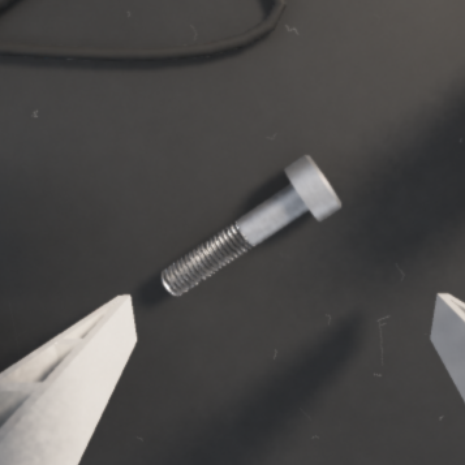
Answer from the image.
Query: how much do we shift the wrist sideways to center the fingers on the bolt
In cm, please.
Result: left 0.8 centimeters
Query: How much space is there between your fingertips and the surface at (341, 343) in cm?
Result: about 3.8 centimeters
